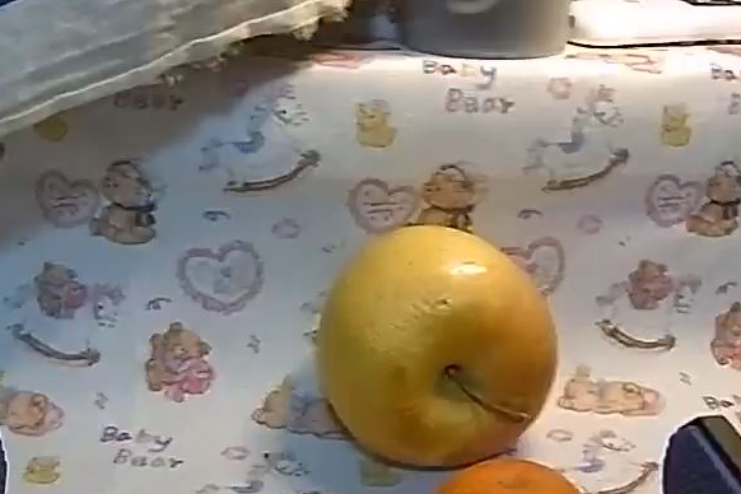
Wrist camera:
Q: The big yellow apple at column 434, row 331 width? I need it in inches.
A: Maybe 3.5 inches.
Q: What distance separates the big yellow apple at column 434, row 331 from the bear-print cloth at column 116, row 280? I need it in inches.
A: Close to 5.6 inches.
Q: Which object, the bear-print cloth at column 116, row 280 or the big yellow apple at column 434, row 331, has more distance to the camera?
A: Probably the bear-print cloth.
